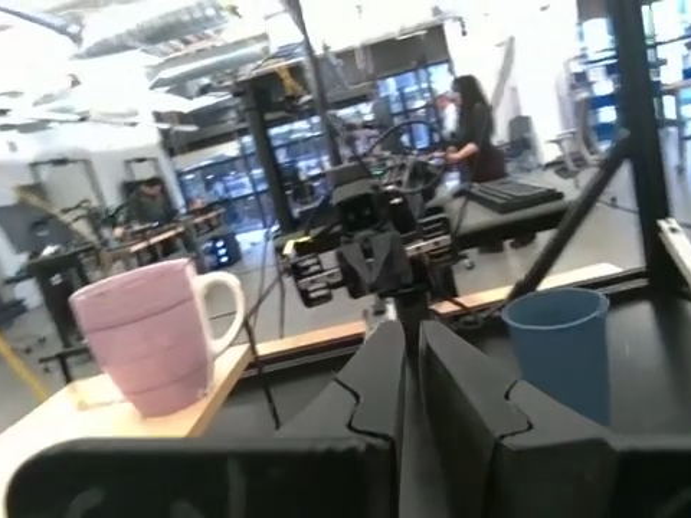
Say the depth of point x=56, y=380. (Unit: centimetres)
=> 400.0 centimetres
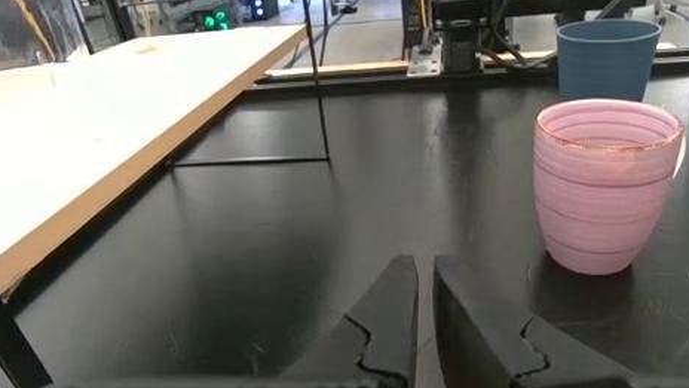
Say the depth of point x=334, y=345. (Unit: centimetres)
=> 6.6 centimetres
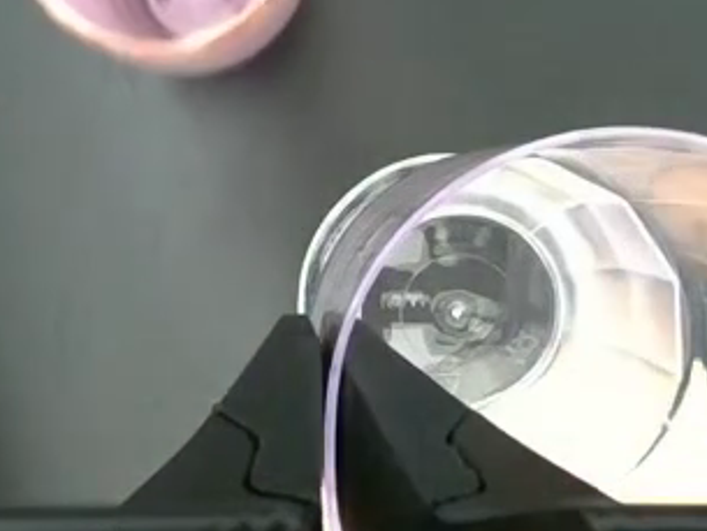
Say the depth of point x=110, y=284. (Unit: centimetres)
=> 30.8 centimetres
